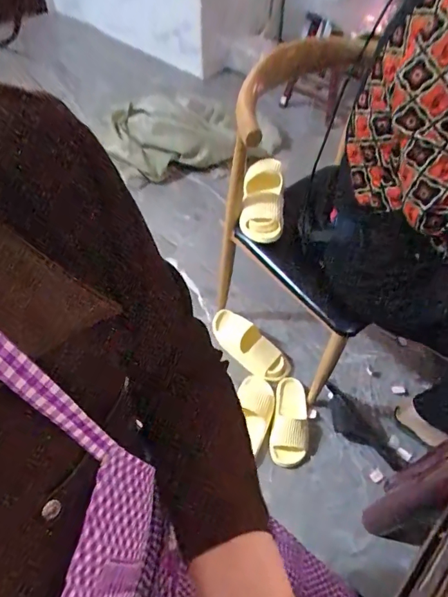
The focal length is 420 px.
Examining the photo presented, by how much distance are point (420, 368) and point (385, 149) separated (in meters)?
0.762

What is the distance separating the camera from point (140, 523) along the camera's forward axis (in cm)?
25.9

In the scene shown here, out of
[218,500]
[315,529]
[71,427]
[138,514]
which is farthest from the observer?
[315,529]

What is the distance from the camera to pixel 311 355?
1.289 m

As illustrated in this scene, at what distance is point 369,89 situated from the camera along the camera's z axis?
73.5 centimetres

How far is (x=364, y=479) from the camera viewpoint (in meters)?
1.113

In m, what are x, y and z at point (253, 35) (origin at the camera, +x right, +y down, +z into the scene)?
(0.151, -1.358, 2.193)

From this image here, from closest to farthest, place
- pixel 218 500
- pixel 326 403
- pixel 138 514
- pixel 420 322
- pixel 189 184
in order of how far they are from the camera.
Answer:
pixel 138 514 < pixel 218 500 < pixel 420 322 < pixel 326 403 < pixel 189 184

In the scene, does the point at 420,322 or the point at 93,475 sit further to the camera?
the point at 420,322

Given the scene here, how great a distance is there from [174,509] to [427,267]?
0.718m

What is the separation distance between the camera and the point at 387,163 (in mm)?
741

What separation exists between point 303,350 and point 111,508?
1.118m

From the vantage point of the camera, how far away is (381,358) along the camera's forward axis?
1300 mm

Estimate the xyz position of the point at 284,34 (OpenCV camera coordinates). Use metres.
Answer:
(0.298, -1.295, 2.080)

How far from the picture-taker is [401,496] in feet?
3.489

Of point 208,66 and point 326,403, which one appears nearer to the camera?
point 326,403

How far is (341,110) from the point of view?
196.8 centimetres

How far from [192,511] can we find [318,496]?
2.984 feet

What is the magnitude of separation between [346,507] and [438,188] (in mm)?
836

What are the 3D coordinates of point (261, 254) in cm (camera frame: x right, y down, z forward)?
(8.7, -10.4, 100.1)

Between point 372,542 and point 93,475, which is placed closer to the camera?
point 93,475

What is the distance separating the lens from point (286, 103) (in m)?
2.190

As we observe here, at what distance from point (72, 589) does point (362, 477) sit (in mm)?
1072
